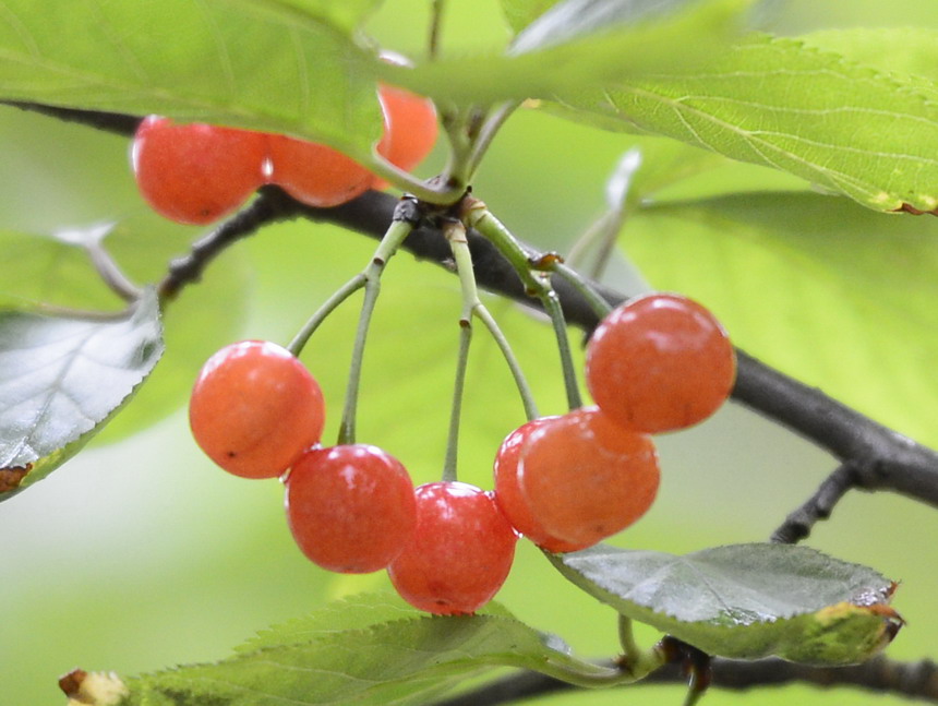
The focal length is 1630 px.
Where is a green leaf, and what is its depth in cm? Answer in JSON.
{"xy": [747, 599], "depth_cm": 17.7}
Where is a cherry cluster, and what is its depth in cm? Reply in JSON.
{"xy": [465, 517], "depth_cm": 18.6}
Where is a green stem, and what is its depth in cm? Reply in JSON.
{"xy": [465, 338], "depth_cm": 19.7}
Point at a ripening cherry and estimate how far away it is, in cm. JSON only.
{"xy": [660, 363], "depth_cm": 16.7}
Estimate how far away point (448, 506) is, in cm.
18.7
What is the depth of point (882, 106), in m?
0.174
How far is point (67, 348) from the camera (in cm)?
20.8
